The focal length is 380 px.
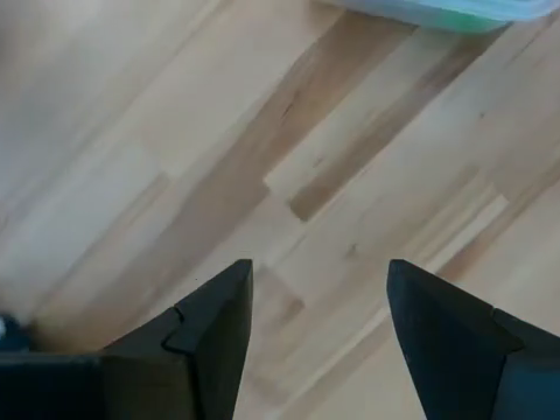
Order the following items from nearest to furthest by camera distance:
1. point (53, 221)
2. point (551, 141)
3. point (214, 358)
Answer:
point (214, 358) < point (551, 141) < point (53, 221)

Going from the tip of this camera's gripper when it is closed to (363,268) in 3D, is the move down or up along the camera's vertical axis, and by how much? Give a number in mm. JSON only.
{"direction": "down", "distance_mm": 22}

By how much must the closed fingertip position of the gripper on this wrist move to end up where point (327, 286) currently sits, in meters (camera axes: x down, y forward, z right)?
(0.035, 0.161, 0.020)

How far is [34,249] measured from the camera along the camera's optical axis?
295 mm

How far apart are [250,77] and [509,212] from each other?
0.205m

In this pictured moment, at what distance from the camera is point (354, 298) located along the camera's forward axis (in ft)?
0.878

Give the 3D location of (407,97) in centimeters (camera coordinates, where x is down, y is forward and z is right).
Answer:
(-7.9, 26.1, 8.9)

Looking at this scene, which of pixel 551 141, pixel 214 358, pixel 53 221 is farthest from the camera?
pixel 53 221

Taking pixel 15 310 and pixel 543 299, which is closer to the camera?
pixel 543 299

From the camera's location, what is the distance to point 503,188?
0.254m

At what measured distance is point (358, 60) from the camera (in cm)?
26.4

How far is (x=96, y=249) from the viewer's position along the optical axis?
0.950ft

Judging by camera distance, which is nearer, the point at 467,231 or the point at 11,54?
the point at 467,231

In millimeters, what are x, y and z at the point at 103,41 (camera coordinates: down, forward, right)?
(-126, 286, -131)

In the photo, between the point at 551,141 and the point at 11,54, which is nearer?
the point at 551,141

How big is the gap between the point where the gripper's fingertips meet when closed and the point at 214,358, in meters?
0.048

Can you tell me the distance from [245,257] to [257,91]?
12.0 centimetres

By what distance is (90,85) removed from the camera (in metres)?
0.287

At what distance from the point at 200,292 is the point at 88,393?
4.7cm

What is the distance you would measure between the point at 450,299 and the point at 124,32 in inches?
11.68

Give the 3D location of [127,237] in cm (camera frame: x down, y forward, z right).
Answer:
(2.1, 28.6, -11.4)

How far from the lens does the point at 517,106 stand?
0.252m

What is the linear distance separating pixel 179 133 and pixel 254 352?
0.170 m

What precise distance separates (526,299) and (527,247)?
0.036m

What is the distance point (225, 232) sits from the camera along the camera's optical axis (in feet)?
0.911

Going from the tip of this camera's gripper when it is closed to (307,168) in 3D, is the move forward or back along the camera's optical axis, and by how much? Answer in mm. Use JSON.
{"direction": "forward", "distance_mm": 161}

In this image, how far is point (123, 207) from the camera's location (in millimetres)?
286
